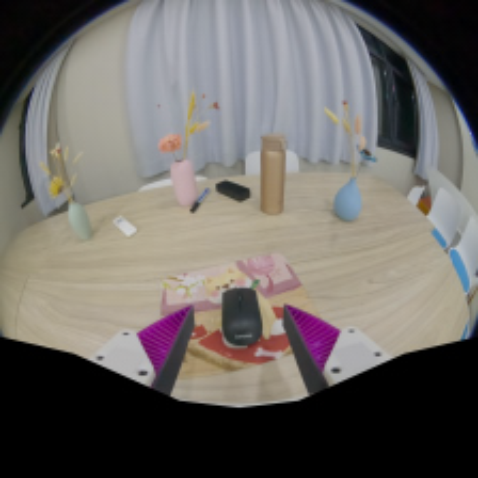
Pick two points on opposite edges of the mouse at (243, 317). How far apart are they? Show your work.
True size: about 5.2 cm
Opposite edges: (222, 317), (259, 317)
Apparent size = 259 - 222 = 37 px
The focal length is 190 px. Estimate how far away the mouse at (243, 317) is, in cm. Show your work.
Depth = focal length * true size / apparent size = 190 * 5.2 / 37 = 26.7 cm
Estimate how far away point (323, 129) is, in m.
0.966
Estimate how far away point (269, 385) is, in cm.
19.5
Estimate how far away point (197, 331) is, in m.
0.264
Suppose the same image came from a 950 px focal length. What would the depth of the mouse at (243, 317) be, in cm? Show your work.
Depth = focal length * true size / apparent size = 950 * 5.2 / 37 = 133.5 cm
